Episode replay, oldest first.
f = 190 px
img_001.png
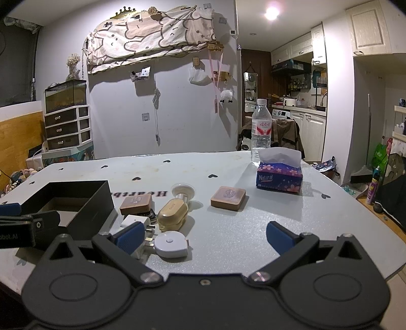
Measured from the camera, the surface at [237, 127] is 131 centimeters away.
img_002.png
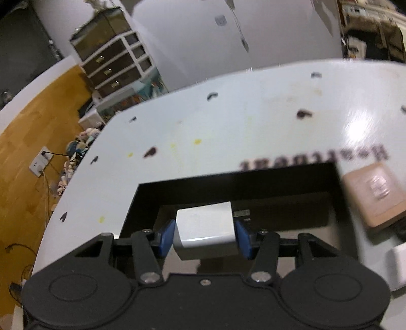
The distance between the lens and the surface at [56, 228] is 32 centimeters.
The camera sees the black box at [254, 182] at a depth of 16 centimeters.
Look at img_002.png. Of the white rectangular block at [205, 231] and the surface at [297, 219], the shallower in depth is the white rectangular block at [205, 231].
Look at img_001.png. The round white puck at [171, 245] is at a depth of 27 centimeters.
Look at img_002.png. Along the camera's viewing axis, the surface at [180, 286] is 5 centimeters out.
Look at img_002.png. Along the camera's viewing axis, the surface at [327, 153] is 21 centimeters out.
